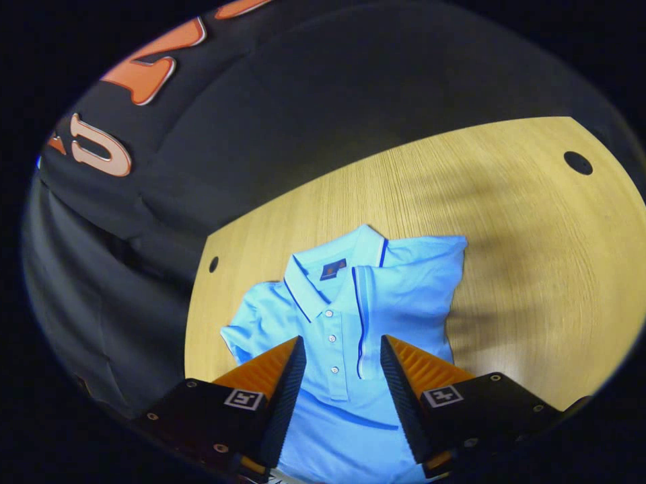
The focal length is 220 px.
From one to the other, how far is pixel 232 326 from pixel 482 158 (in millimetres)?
515

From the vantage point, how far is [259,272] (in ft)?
1.276

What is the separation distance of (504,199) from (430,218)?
0.101m

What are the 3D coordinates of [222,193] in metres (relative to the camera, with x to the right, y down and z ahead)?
(-0.231, -0.126, 0.444)

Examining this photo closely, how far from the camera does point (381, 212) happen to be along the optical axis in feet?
0.938

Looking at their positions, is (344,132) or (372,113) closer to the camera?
(372,113)

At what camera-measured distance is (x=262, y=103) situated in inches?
9.24

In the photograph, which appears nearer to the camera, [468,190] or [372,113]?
[468,190]

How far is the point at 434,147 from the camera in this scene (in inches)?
10.74

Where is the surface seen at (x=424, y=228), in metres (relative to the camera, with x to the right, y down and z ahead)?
(0.122, -0.019, 0.238)

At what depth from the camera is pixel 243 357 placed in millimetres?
299

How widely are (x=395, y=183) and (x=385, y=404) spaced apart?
329mm

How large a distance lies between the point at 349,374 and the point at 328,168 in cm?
37.3

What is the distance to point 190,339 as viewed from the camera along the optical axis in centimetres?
47.2

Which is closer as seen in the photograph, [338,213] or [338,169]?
[338,213]

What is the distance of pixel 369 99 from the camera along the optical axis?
22.9 centimetres

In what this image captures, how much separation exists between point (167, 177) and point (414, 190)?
483 mm

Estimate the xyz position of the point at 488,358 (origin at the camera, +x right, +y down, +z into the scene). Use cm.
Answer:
(15.4, 12.5, 12.8)

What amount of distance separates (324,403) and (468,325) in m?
0.206

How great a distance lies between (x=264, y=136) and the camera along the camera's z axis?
0.976 feet

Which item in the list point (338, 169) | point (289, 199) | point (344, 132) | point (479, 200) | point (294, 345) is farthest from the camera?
point (289, 199)

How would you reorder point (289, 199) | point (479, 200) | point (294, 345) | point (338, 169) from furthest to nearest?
point (289, 199) → point (338, 169) → point (479, 200) → point (294, 345)

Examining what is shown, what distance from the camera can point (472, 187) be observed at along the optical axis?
213 millimetres
